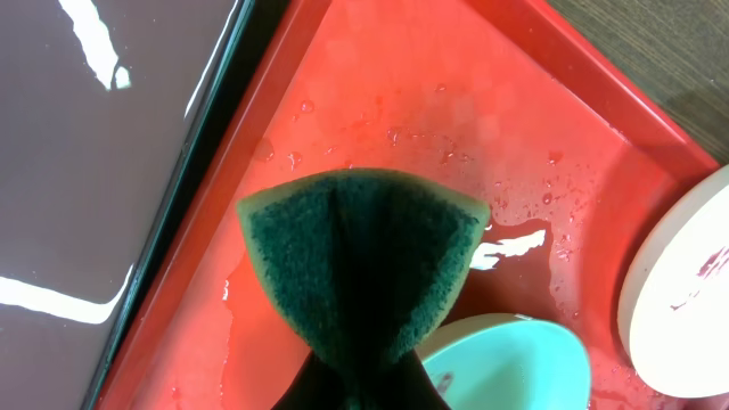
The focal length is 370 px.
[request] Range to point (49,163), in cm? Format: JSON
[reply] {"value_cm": 13.8}
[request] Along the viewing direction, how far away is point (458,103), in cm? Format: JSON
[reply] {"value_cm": 17.3}
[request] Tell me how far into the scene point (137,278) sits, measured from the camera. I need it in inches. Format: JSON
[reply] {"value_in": 6.1}
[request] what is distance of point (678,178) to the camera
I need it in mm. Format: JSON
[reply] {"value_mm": 219}
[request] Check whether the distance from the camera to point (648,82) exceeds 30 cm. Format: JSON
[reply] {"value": false}
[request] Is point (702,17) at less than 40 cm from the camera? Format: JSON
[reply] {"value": true}
